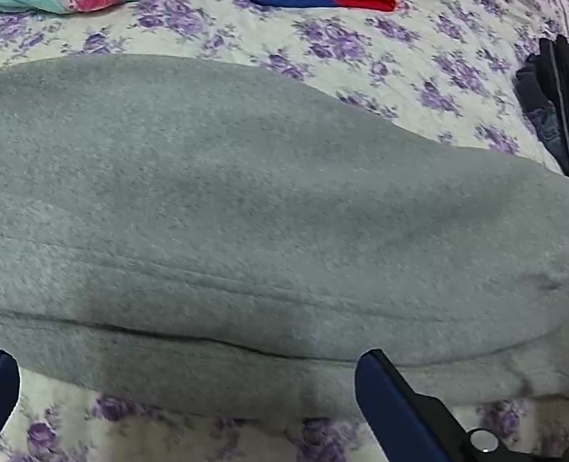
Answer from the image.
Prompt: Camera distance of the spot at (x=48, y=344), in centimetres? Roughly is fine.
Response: 16

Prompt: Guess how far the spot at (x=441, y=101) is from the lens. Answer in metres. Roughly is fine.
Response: 0.37

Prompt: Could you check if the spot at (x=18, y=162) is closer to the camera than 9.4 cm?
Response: No.

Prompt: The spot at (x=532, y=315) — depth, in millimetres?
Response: 255

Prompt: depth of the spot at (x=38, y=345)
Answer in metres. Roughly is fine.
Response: 0.16

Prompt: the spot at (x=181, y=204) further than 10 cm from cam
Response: Yes.

